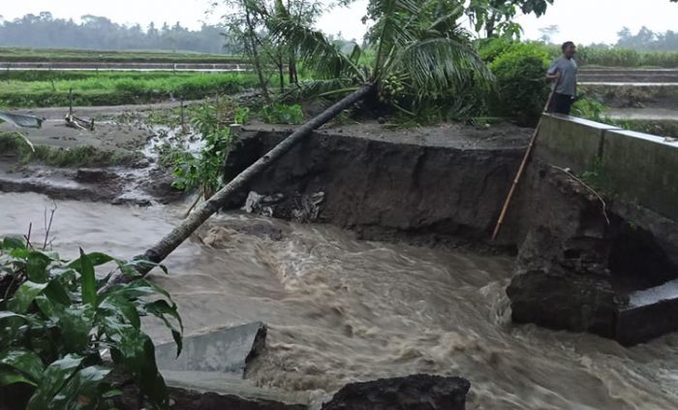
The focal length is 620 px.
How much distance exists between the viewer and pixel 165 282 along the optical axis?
22.6 feet

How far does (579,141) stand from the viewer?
7422mm

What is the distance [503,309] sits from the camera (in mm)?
6699

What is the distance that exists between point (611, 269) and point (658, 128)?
5.00 metres

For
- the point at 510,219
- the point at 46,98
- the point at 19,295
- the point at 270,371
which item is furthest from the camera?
the point at 46,98

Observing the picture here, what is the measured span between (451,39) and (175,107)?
9854 mm

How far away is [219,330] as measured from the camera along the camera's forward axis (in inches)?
212

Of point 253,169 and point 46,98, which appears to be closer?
point 253,169

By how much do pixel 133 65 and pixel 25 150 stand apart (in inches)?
810

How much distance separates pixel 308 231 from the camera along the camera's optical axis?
30.7 feet

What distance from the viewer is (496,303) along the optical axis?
6926mm

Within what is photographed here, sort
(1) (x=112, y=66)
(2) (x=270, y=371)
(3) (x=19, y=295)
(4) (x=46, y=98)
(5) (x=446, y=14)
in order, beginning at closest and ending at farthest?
1. (3) (x=19, y=295)
2. (2) (x=270, y=371)
3. (5) (x=446, y=14)
4. (4) (x=46, y=98)
5. (1) (x=112, y=66)

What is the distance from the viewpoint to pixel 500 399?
4.60 metres

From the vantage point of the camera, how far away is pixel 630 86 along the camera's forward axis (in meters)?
15.5

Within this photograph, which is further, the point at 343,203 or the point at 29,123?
the point at 343,203

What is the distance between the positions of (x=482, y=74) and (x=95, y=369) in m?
8.66

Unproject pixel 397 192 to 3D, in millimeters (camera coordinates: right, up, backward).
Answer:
(866, 186, -9227)

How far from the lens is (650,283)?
7.25 m

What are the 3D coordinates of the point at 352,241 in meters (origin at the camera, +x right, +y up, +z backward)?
(0.19, -0.53, -9.05)

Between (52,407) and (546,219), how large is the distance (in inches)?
256

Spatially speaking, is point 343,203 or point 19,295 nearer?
point 19,295

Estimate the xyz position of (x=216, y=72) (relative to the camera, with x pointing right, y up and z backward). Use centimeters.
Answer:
(-529, 573, -2695)

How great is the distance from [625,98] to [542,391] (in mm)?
12367
